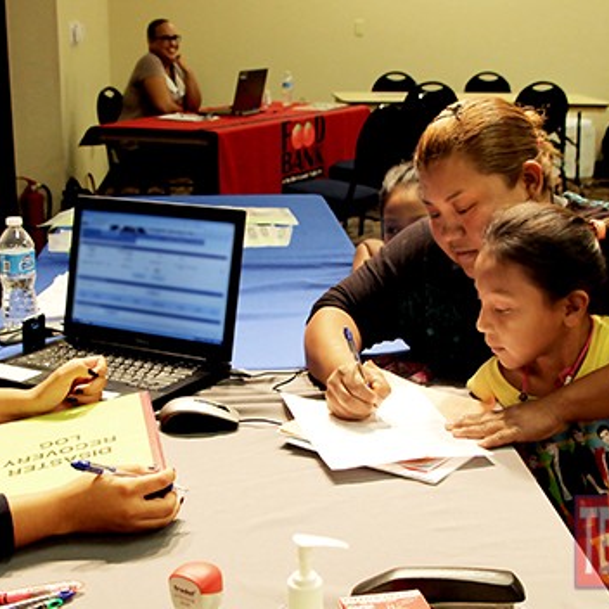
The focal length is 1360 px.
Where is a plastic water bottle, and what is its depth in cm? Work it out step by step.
Location: (18, 274)
Edge pixels: (14, 217), (18, 329)
Size in pixels = √((18 − 14)² + (329 − 217)²) = 112 px
Real size ≈ 20.1 cm
Depth = focal length × real size ÷ size in pixels = 1360 × 20.1 ÷ 112 = 244.1 cm
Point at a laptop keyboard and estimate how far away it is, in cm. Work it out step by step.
Location: (116, 365)
Edge pixels: (9, 362), (191, 374)
Size in pixels = √((191 − 9)² + (374 − 362)²) = 182 px
Real size ≈ 26.3 cm
Depth = focal length × real size ÷ size in pixels = 1360 × 26.3 ÷ 182 = 196.5 cm
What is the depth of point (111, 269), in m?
2.068
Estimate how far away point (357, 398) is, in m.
1.734
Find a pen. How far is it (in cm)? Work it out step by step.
Location: (120, 473)
Edge pixels: (71, 462), (185, 492)
Size in pixels = √((185 − 71)² + (492 − 462)²) = 118 px
Real size ≈ 12.8 cm
Depth = focal length × real size ÷ size in pixels = 1360 × 12.8 ÷ 118 = 147.5 cm
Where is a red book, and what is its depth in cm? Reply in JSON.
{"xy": [44, 448], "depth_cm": 162.4}
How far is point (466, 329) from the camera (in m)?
2.011
